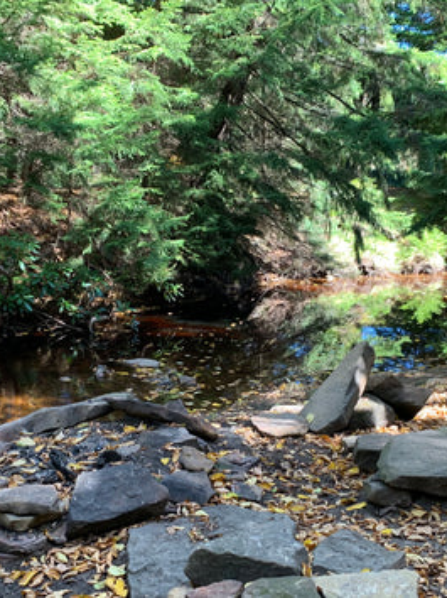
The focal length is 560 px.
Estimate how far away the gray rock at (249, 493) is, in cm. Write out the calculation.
Edge pixels: (231, 486), (263, 495)
Real span ≈ 23.8 cm
Span in the image = √((263 - 231)² + (495 - 486)²) = 33 px
Distance = focal length · real span / span in the image = 560 · 23.8 / 33 = 403.9 cm
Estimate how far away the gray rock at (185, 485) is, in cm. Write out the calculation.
Edge pixels: (163, 484), (213, 489)
Real span ≈ 34.4 cm
Span in the image = √((213 - 163)² + (489 - 484)²) = 50 px
Distance = focal length · real span / span in the image = 560 · 34.4 / 50 = 385.3 cm
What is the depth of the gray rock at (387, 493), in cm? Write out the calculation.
Edge pixels: (362, 485), (410, 505)
Real span ≈ 34.8 cm
Span in the image = √((410 - 362)² + (505 - 485)²) = 52 px
Distance = focal length · real span / span in the image = 560 · 34.8 / 52 = 374.8 cm
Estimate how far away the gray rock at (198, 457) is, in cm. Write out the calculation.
Edge pixels: (178, 455), (213, 464)
Real span ≈ 27.3 cm
Span in the image = √((213 - 178)² + (464 - 455)²) = 36 px
Distance = focal length · real span / span in the image = 560 · 27.3 / 36 = 424.7 cm
